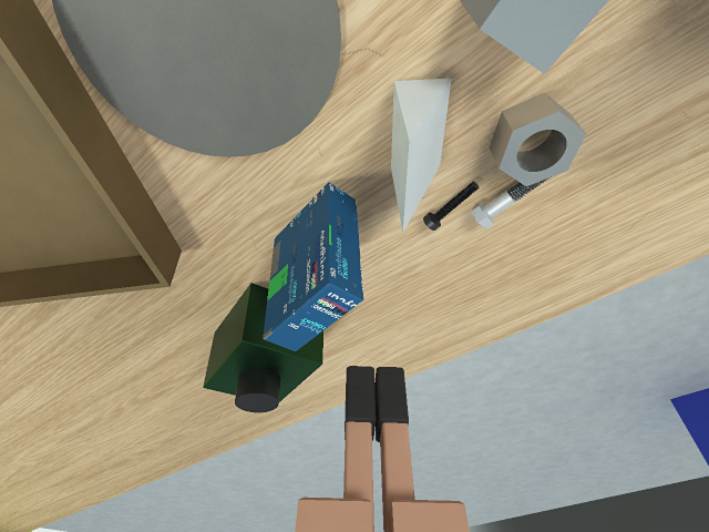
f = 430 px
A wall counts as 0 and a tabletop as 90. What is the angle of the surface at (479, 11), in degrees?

0°

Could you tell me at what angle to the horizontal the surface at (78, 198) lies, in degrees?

0°

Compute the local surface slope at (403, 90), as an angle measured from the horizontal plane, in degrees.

90°

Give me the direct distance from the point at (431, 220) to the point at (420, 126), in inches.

3 inches

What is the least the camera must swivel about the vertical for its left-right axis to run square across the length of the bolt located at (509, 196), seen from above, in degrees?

46°

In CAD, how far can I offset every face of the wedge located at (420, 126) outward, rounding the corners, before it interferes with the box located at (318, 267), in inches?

1 inch

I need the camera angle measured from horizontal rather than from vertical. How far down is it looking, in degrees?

43°

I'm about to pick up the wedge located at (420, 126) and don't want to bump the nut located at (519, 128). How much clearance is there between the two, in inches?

1 inch

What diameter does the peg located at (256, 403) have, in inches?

1 inch

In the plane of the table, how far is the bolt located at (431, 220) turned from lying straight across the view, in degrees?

51°

